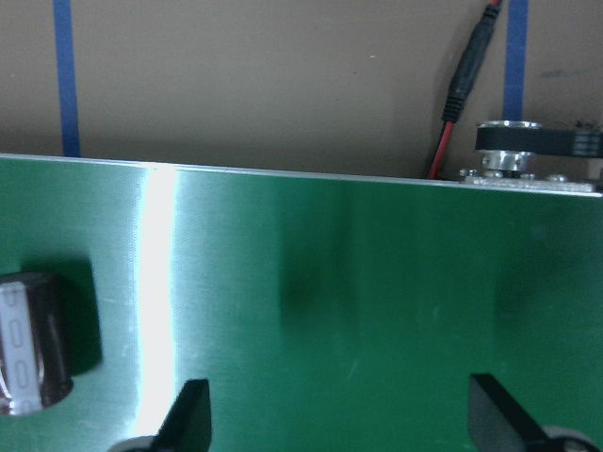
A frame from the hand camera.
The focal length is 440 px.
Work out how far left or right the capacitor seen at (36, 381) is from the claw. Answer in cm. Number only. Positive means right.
-12.1
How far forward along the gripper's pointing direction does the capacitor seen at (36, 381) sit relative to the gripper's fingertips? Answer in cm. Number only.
1.6
